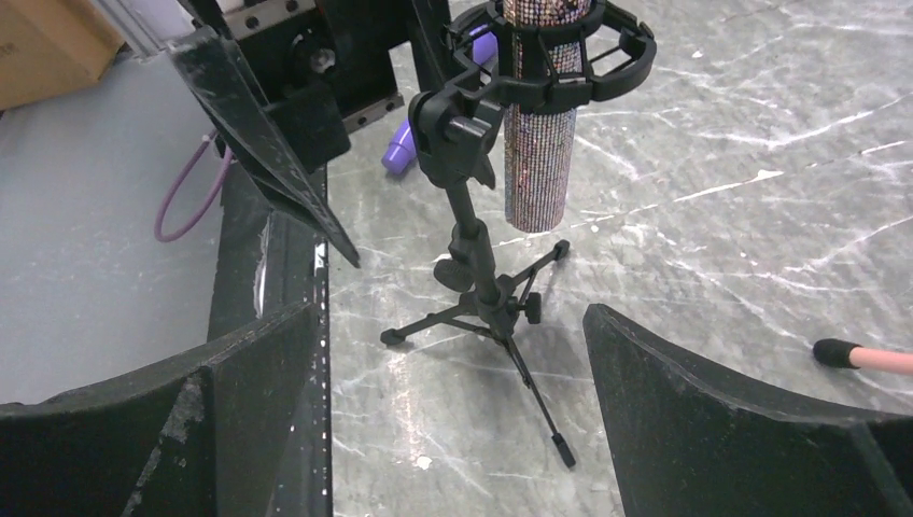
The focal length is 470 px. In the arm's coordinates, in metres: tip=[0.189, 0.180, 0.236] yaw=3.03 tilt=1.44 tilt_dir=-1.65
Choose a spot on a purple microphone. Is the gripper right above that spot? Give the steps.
Purple microphone: at (399, 151)
Where the gripper would land: (516, 448)
Gap right in the image ≈ -0.104 m
Gap up in the image ≈ 0.290 m
Image right, in the arm's axes = (cos(yaw), sin(yaw)) = (cos(3.03), sin(3.03)) = (-0.994, 0.111)
Image up, in the arm's axes = (-sin(yaw), cos(yaw)) = (-0.111, -0.994)
Move = gap right × image right + gap up × image up = -0.104 × (-0.994, 0.111) + 0.290 × (-0.111, -0.994) = (0.071, -0.300) m
New position = tip + move = (0.189, 0.180) + (0.071, -0.300) = (0.260, -0.120) m
Length of the move = √(0.071² + (-0.300)²) = 0.308 m
Lined up (within 0.02 m)? 0.308 ≥ 0.02, so no
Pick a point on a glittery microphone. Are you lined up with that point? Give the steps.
Glittery microphone: at (537, 141)
Where the gripper would land: (516, 448)
Gap right in the image ≈ 0.035 m
Gap up in the image ≈ 0.108 m
Image right, in the arm's axes = (cos(yaw), sin(yaw)) = (cos(3.03), sin(3.03)) = (-0.994, 0.111)
Image up, in the arm's axes = (-sin(yaw), cos(yaw)) = (-0.111, -0.994)
Move = gap right × image right + gap up × image up = 0.035 × (-0.994, 0.111) + 0.108 × (-0.111, -0.994) = (-0.047, -0.103) m
New position = tip + move = (0.189, 0.180) + (-0.047, -0.103) = (0.142, 0.077) m
Length of the move = √((-0.047)² + (-0.103)²) = 0.113 m
Lined up (within 0.02 m)? 0.113 ≥ 0.02, so no
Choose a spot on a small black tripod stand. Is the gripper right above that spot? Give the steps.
Small black tripod stand: at (485, 294)
Where the gripper would land: (516, 448)
Gap right in the image ≈ -0.005 m
Gap up in the image ≈ 0.068 m
Image right, in the arm's axes = (cos(yaw), sin(yaw)) = (cos(3.03), sin(3.03)) = (-0.994, 0.111)
Image up, in the arm's axes = (-sin(yaw), cos(yaw)) = (-0.111, -0.994)
Move = gap right × image right + gap up × image up = -0.005 × (-0.994, 0.111) + 0.068 × (-0.111, -0.994) = (-0.003, -0.068) m
New position = tip + move = (0.189, 0.180) + (-0.003, -0.068) = (0.186, 0.112) m
Length of the move = √((-0.003)² + (-0.068)²) = 0.068 m
Lined up (within 0.02 m)? 0.068 ≥ 0.02, so no
